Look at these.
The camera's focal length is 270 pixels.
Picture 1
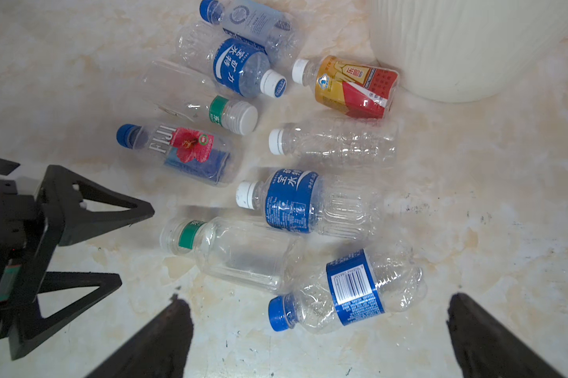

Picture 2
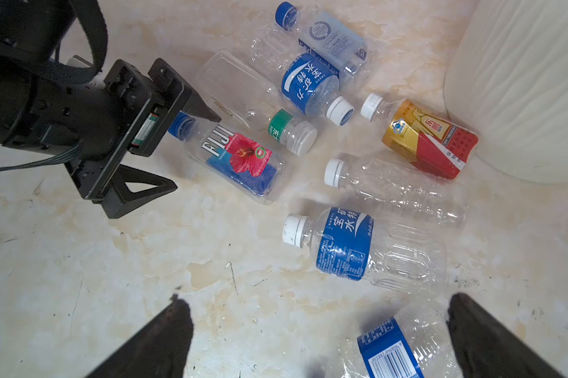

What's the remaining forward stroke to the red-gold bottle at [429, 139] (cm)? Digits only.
20.5
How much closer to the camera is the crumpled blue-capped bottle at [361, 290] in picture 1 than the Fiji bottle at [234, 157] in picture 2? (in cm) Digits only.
5.9
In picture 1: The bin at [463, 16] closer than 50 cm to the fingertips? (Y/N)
Y.
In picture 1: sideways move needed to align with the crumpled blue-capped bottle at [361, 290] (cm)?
4.1 right
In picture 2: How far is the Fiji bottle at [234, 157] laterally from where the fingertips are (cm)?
9.4 left
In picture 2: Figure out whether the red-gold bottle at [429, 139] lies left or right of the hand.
right
